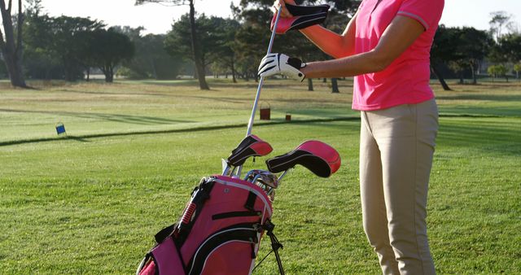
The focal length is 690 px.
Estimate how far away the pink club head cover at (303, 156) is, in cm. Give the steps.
Edge pixels: (266, 160), (339, 167)
True size: about 32.3 cm
Size in the image = sqrt((339 - 266)^2 + (167 - 160)^2) = 73 px
Depth = focal length * true size / size in the image = 690 * 32.3 / 73 = 305.3 cm
